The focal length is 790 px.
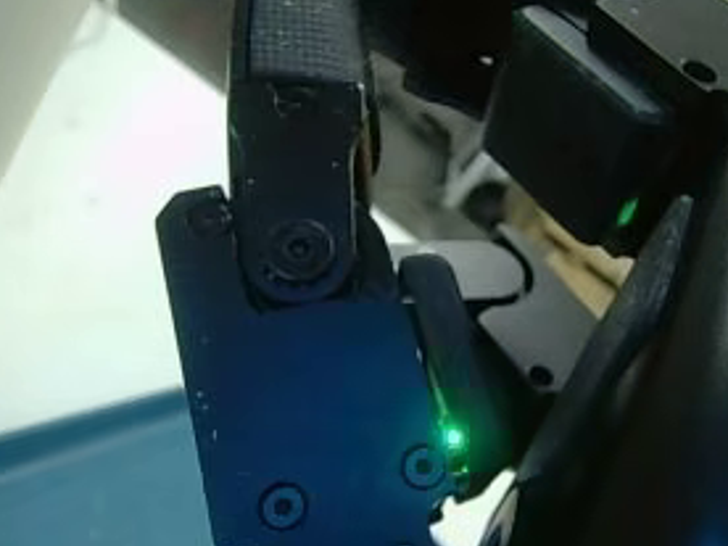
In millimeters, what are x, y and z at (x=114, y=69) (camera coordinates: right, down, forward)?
(-157, -129, 549)

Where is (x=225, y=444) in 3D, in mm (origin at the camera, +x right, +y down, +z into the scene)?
(-13, 17, 80)

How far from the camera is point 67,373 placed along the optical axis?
1.006 ft

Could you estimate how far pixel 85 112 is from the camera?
1.568ft

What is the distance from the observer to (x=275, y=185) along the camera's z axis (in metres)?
0.08

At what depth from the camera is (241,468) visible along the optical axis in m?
0.08

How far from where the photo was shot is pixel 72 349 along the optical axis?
31.7 cm

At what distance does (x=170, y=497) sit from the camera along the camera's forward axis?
28.0 centimetres

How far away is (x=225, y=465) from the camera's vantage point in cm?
7.9

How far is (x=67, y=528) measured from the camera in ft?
0.81

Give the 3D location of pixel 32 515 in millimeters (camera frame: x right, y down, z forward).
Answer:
(-96, 72, 245)

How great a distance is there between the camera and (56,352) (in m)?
0.31
